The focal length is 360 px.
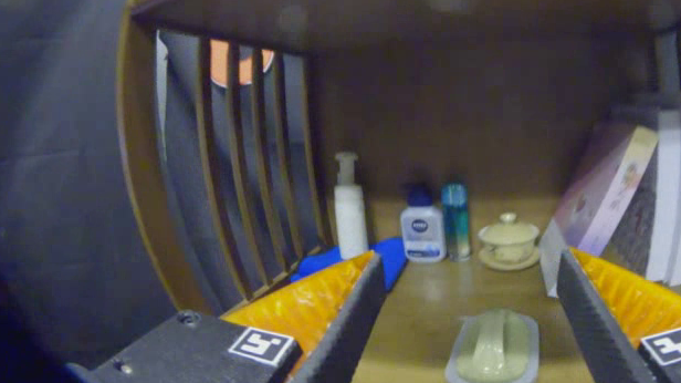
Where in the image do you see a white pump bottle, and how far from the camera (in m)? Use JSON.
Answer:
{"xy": [348, 207], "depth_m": 0.521}

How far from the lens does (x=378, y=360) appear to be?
313 millimetres

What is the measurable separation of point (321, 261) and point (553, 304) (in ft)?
0.994

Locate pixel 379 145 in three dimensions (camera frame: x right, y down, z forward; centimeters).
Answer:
(5.8, -7.8, 52.4)

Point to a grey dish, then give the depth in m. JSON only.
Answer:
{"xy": [492, 356], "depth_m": 0.232}

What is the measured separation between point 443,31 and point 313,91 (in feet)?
0.774

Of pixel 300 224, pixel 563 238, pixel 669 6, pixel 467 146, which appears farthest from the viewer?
pixel 300 224

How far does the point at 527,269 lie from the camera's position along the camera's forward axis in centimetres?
42.6

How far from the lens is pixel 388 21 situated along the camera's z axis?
1.129 feet

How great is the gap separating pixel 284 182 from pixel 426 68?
10.68 inches

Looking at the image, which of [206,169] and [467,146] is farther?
[467,146]

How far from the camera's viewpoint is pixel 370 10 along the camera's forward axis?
0.304 meters

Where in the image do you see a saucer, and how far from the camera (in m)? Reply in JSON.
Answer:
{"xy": [516, 266], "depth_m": 0.421}

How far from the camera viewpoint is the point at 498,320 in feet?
0.864

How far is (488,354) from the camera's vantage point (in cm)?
23.6

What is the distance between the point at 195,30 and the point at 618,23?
1.637 feet

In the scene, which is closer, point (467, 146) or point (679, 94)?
point (679, 94)

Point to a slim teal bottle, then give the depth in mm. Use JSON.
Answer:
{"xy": [456, 220], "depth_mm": 481}

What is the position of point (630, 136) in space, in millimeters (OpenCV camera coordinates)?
(273, -49, 253)

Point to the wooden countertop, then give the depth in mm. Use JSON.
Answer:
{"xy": [423, 318], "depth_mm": 377}

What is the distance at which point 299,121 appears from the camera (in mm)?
541

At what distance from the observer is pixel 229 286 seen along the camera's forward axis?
1239mm
